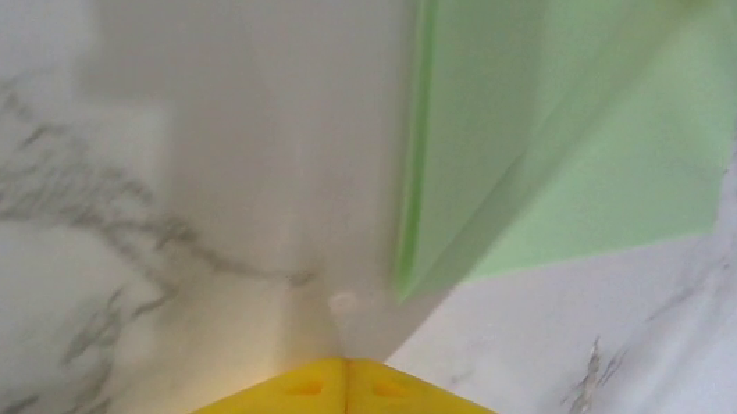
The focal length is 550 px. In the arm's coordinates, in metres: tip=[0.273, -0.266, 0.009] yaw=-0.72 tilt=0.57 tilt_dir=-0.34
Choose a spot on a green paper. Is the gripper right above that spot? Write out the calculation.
Green paper: at (588, 17)
Spot straight below the gripper: (347, 389)
Offset right in the picture ~ 0.048 m
Offset up in the picture ~ 0.062 m
Picture right, in the arm's axes = (cos(yaw), sin(yaw)) = (cos(-0.72), sin(-0.72)) = (0.752, -0.659)
Picture up, in the arm's axes = (-sin(yaw), cos(yaw)) = (0.659, 0.752)
Move = offset right * picture right + offset up * picture up = 0.048 * (0.752, -0.659) + 0.062 * (0.659, 0.752) = (0.077, 0.015) m
Goal = tip + move = (0.273, -0.266) + (0.077, 0.015) = (0.350, -0.251) m
Length of the move = sqrt(0.077**2 + 0.015**2) = 0.078 m
Lined up (within 0.02 m)? 0.078 >= 0.02, so no
